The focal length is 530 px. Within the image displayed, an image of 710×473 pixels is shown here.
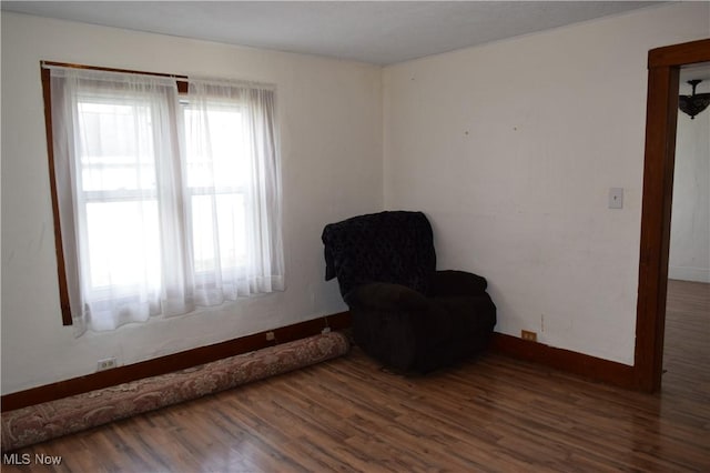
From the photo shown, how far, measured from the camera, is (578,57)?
3451 mm

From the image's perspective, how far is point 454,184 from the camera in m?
4.31

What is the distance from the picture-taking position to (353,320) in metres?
4.05

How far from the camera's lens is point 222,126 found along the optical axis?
3.72 meters

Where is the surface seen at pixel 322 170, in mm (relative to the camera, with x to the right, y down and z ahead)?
(-276, -557, 4434)

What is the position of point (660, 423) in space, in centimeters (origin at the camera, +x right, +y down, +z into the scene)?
(170, 104, 293)

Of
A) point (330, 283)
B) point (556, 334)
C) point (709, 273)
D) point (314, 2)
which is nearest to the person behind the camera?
point (314, 2)

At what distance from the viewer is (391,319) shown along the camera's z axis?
142 inches

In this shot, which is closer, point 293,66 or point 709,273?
point 293,66

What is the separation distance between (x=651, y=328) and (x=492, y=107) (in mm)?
1884

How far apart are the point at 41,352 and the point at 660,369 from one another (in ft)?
12.5

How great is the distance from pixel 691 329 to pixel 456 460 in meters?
3.19

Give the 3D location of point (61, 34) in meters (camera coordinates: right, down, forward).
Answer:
(-1.72, -1.18, 3.07)

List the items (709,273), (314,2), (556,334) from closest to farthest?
(314,2) → (556,334) → (709,273)

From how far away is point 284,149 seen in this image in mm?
4156

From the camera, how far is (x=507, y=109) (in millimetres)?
3883

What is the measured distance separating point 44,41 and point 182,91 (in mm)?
826

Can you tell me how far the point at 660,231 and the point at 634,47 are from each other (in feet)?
3.71

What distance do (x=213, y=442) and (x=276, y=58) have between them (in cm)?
277

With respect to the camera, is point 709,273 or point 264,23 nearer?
point 264,23

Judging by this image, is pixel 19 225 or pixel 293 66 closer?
pixel 19 225

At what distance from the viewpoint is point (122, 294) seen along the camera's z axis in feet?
11.0

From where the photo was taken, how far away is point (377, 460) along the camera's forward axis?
2619mm
